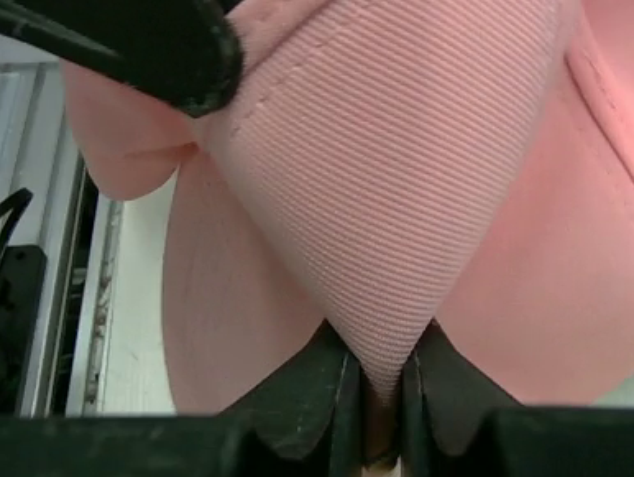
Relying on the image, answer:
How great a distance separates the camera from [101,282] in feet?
1.60

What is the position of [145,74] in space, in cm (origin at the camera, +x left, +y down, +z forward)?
(2.4, -2.3, 9.4)

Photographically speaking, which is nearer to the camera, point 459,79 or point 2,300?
point 459,79

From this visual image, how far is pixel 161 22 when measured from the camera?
0.294 feet

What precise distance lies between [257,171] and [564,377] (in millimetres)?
95

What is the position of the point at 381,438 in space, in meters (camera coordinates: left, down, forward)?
(-0.012, 0.036, 0.117)

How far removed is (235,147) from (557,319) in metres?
0.08

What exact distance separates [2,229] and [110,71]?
1.444ft

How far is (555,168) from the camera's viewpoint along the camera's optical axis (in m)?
0.13

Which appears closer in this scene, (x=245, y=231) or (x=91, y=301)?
(x=245, y=231)

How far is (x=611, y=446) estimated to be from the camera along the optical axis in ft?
0.10

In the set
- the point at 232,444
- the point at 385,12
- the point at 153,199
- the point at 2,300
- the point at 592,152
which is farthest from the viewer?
the point at 153,199

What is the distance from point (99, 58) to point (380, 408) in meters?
0.07

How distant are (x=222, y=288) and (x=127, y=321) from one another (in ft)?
1.11

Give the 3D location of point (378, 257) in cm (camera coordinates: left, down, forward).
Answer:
(-1.0, 0.3, 10.2)

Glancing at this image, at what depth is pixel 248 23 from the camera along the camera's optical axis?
9.3cm

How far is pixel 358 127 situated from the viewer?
95mm

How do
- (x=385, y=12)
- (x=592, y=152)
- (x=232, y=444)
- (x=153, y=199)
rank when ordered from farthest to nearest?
(x=153, y=199) → (x=592, y=152) → (x=385, y=12) → (x=232, y=444)

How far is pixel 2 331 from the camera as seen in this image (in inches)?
18.07

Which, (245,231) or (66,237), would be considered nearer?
(245,231)

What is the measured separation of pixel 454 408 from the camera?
80 mm

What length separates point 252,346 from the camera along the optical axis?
149mm
